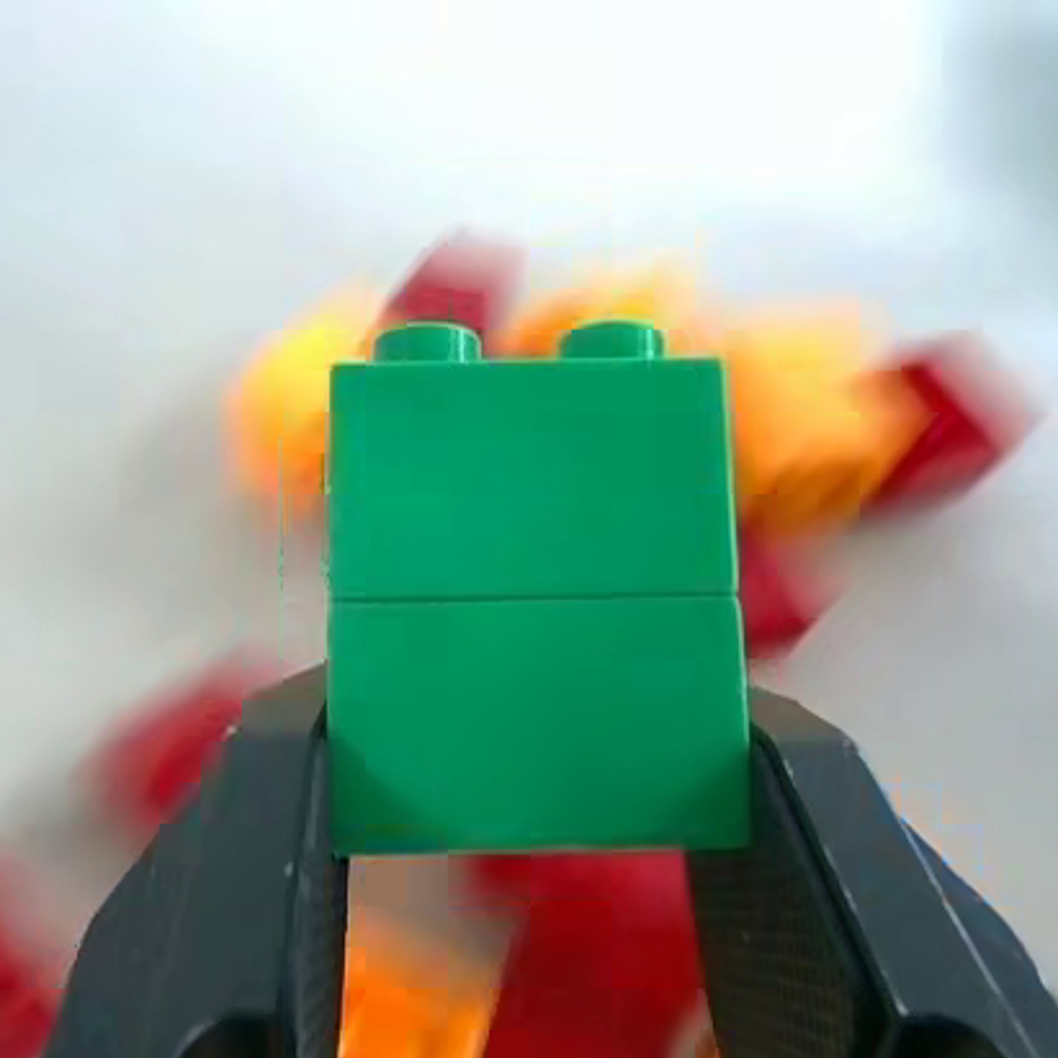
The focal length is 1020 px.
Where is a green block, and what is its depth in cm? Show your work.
Pixel: (539, 606)
Opposite edges: (331, 729), (745, 719)
Apparent span = √((745 - 331)² + (729 - 719)²) = 414 px
True span ≈ 3.2 cm
Distance = focal length × true span / apparent span = 1020 × 3.2 / 414 = 7.9 cm
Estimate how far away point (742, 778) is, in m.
0.08
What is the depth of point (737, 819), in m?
0.08
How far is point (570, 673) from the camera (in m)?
0.08
